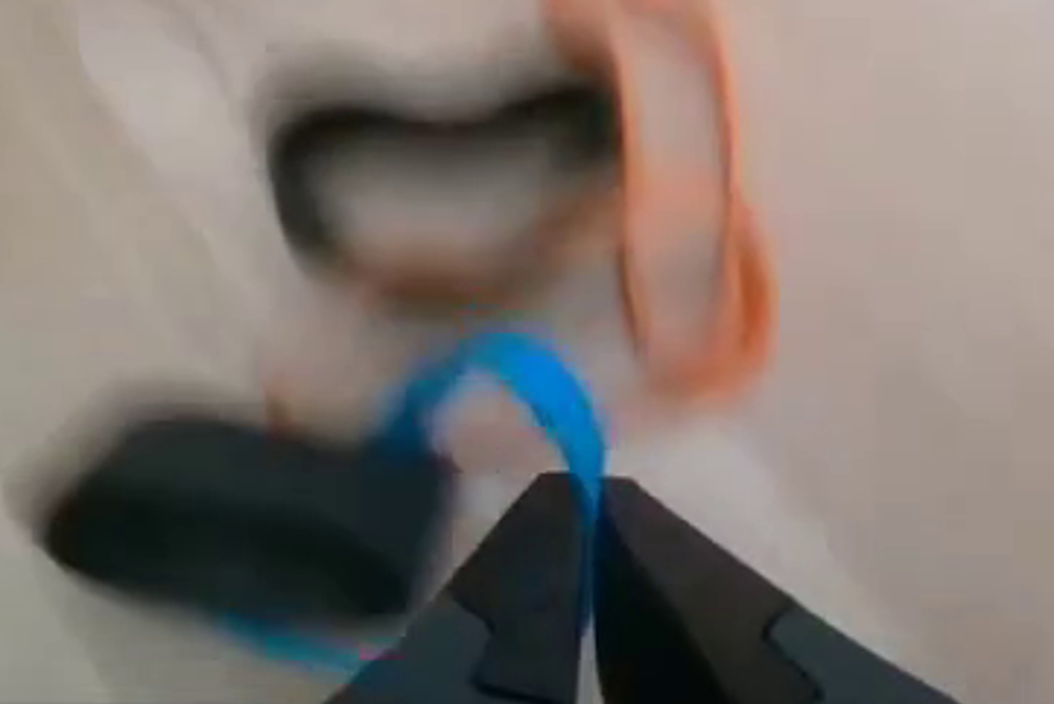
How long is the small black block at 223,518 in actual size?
50 mm.
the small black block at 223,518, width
24 mm.
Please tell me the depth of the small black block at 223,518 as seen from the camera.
121 mm.
